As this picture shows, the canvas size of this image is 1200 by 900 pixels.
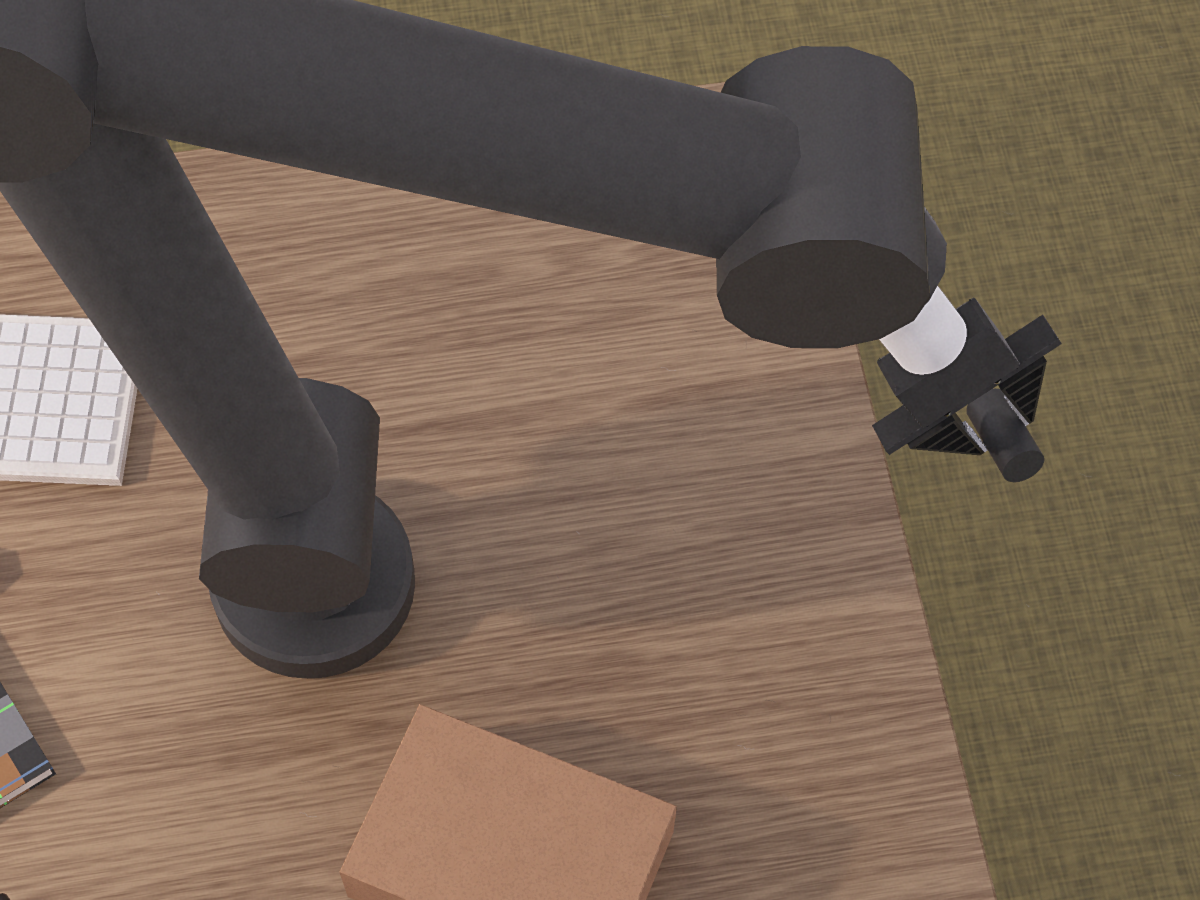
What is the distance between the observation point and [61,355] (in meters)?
1.57

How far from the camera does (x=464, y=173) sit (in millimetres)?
1011

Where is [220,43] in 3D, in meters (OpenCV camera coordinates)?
(-0.166, -0.178, 0.950)

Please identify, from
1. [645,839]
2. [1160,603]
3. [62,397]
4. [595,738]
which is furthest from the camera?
[1160,603]

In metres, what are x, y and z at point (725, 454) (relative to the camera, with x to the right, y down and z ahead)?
(0.090, 0.003, 1.563)

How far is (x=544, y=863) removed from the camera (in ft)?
4.47

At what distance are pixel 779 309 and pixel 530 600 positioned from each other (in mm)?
467

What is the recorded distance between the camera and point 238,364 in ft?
3.88

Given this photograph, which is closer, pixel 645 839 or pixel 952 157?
pixel 645 839

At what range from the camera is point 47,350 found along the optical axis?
1580mm

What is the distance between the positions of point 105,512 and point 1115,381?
4.324 feet

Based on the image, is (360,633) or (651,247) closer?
(360,633)

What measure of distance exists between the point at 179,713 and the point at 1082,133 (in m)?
1.54

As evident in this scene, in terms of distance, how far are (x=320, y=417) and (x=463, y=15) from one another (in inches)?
57.54

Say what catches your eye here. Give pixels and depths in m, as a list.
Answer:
- cylinder (1005, 436): 1.283 m

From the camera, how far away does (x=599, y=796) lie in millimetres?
1384

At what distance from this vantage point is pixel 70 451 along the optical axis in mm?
1539

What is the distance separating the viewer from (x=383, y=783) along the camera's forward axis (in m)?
1.39
